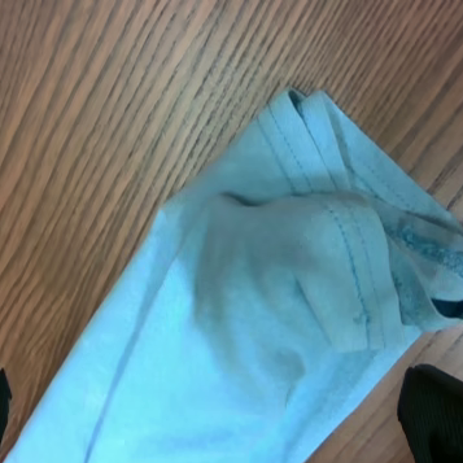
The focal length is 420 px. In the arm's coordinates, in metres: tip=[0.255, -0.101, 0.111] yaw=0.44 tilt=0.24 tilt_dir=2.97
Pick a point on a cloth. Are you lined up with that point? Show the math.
Cloth: at (304, 261)
Going straight down, the gripper lands at: (244, 261)
Error right in the picture ≈ 0.023 m
Error up in the picture ≈ 0.005 m
Picture right, in the arm's axes = (cos(yaw), sin(yaw)) = (cos(0.44), sin(0.44)) = (0.905, 0.426)
Picture up, in the arm's axes = (-sin(yaw), cos(yaw)) = (-0.426, 0.905)
Move = error right * picture right + error up * picture up = 0.023 * (0.905, 0.426) + 0.005 * (-0.426, 0.905) = (0.019, 0.014) m
Goal = tip + move = (0.255, -0.101) + (0.019, 0.014) = (0.274, -0.087) m
Length of the move = sqrt(0.019^2 + 0.014^2) = 0.024 m
Lined up (within 0.02 m)? 0.024 >= 0.02, so no
